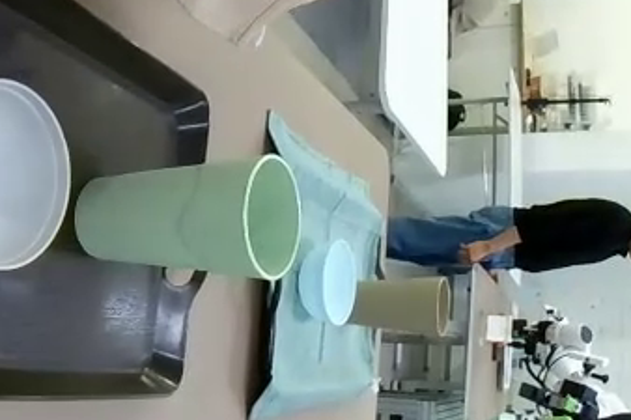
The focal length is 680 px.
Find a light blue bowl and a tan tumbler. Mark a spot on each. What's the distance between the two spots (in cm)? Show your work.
Light blue bowl: at (329, 279), depth: about 94.8 cm
Tan tumbler: at (407, 307), depth: about 98.5 cm
Offset across the image: about 12.4 cm
Depth offset = 98.5 - 94.8 = 3.7 cm
Distance = sqrt(offset across the image^2 + depth offset^2) = sqrt(12.4^2 + 3.7^2) = 12.9 cm
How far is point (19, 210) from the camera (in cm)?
44.4
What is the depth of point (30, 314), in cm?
51.3
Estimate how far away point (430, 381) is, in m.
3.341
